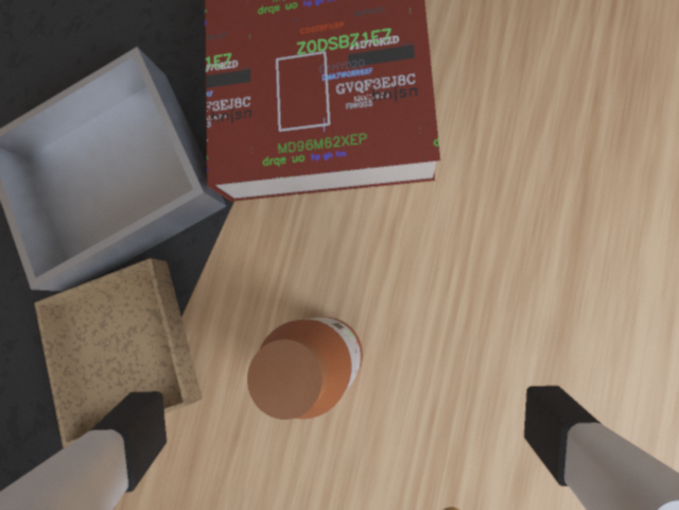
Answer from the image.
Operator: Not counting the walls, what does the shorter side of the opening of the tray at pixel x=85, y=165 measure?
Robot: 0.100 m.
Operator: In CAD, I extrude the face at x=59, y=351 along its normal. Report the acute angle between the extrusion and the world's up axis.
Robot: 90 degrees.
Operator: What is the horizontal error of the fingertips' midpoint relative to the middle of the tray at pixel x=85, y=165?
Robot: 0.213 m.
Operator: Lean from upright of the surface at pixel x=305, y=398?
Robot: 90 degrees.
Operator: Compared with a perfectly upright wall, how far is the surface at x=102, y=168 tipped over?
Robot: 90 degrees.
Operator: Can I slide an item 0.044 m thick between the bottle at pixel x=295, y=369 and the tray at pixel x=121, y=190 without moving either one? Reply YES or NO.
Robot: YES.
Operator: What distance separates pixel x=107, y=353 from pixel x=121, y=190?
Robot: 0.109 m.
